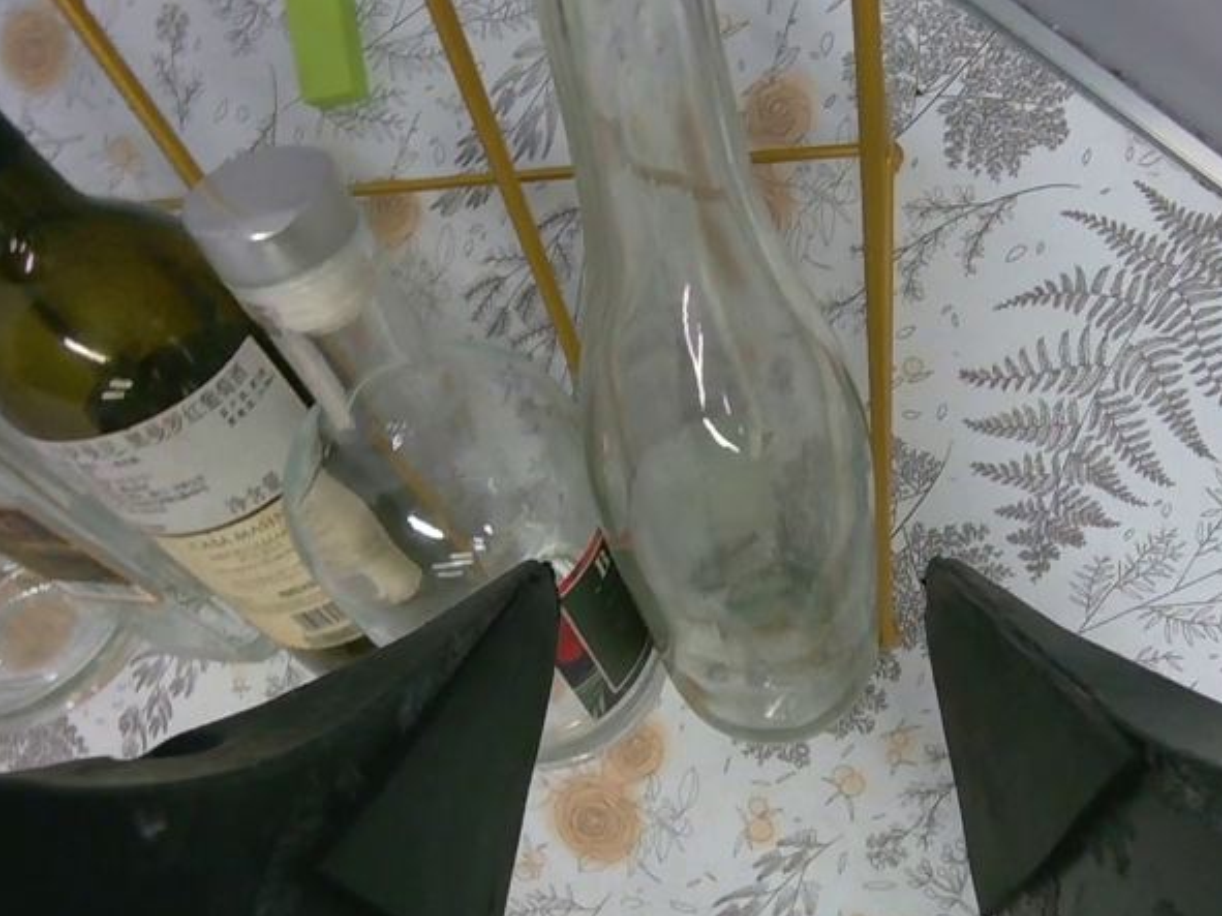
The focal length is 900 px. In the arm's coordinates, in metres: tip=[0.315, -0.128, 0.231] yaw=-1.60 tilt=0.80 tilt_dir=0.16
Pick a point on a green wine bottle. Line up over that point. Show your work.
Green wine bottle: at (118, 358)
Where the gripper would land: (808, 509)
Error right in the image ≈ -0.177 m
Error up in the image ≈ 0.041 m
Image right, in the arm's axes = (cos(yaw), sin(yaw)) = (cos(-1.60), sin(-1.60)) = (-0.029, -1.000)
Image up, in the arm's axes = (-sin(yaw), cos(yaw)) = (1.000, -0.029)
Move = error right · image right + error up · image up = -0.177 · (-0.029, -1.000) + 0.041 · (1.000, -0.029) = (0.046, 0.176) m
New position = tip + move = (0.315, -0.128) + (0.046, 0.176) = (0.361, 0.048) m
Distance to move = √(0.046² + 0.176²) = 0.182 m
Lined up before moving (within 0.02 m)? 0.182 ≥ 0.02, so no
